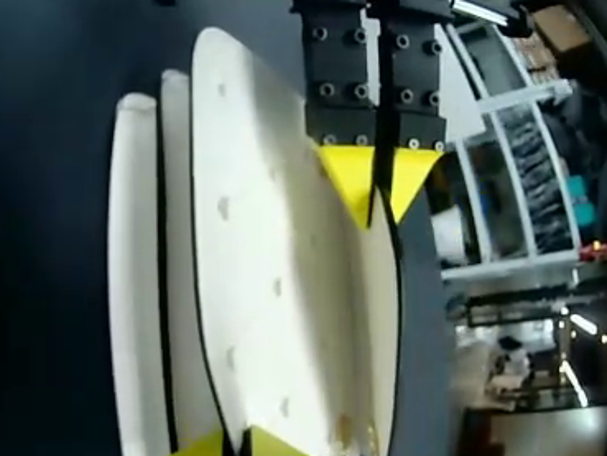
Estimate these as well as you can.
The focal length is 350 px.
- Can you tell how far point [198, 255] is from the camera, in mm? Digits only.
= 104
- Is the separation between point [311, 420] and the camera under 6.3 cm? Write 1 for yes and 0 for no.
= 0
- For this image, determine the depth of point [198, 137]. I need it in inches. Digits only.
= 4.5
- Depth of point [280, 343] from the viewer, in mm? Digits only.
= 130
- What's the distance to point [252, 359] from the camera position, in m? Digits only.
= 0.114
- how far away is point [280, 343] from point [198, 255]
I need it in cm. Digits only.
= 5.0
